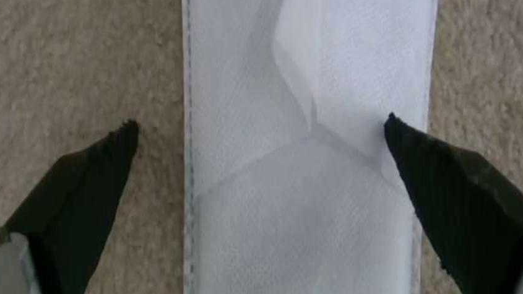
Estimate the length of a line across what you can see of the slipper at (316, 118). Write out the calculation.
Actual span ≈ 10.4 cm
Opposite edges: (185, 118), (427, 118)
Span in pixels = 427 − 185 = 242 px
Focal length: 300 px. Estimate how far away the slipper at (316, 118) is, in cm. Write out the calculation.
Depth = focal length × actual span ÷ span in pixels = 300 × 10.4 ÷ 242 = 12.9 cm
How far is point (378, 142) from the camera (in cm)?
12.7
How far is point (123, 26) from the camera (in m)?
0.126
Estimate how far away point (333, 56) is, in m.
0.124
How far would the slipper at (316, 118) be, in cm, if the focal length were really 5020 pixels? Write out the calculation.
Depth = focal length × actual span ÷ span in pixels = 5020 × 10.4 ÷ 242 = 215.7 cm
